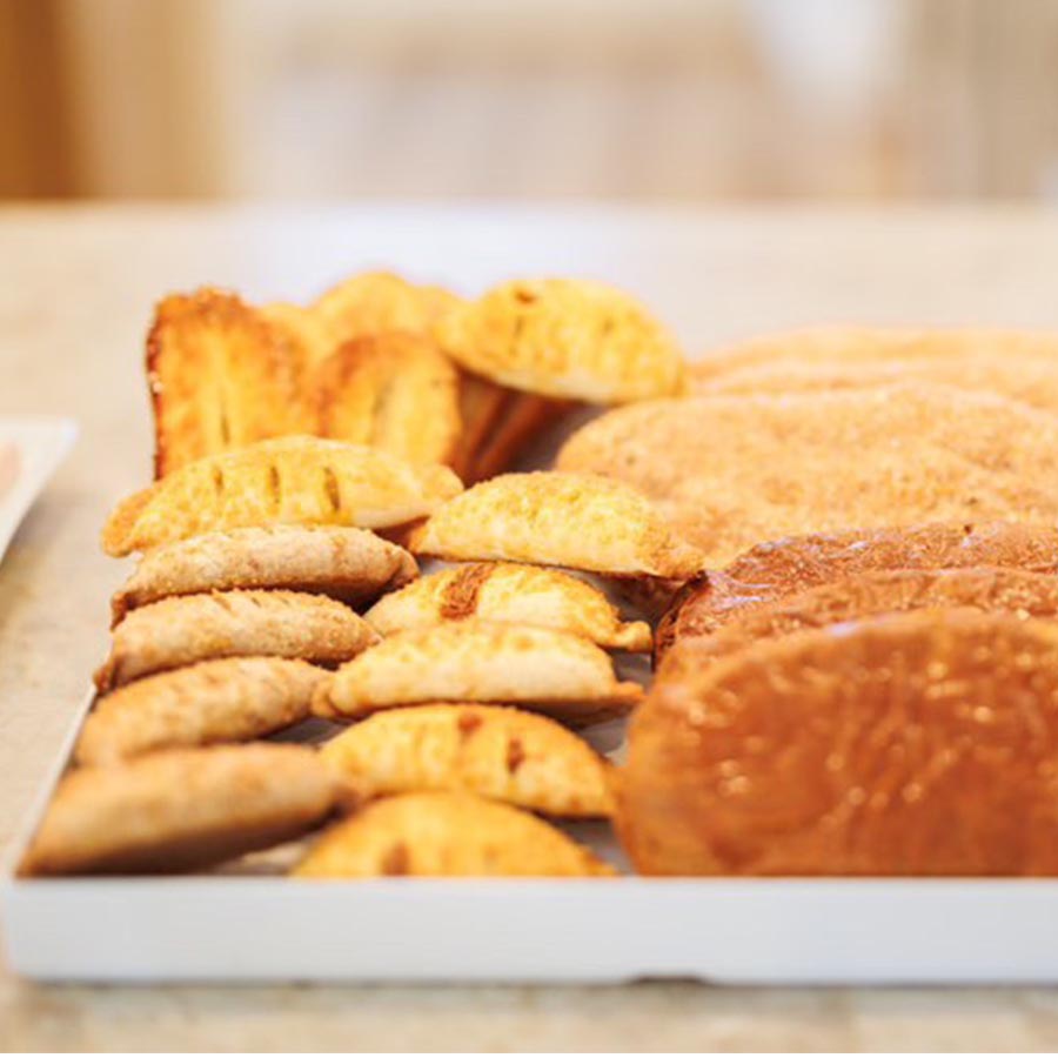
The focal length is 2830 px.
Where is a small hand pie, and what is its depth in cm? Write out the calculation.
Position in the image: (279, 494)
Edge pixels: (109, 519), (452, 473)
Size in pixels = √((452 − 109)² + (519 − 473)²) = 346 px
True size ≈ 11.5 cm
Distance = focal length × true size ÷ size in pixels = 2830 × 11.5 ÷ 346 = 94.1 cm
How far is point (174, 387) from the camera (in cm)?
107.5
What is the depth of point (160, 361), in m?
1.09
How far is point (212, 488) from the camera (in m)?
0.94
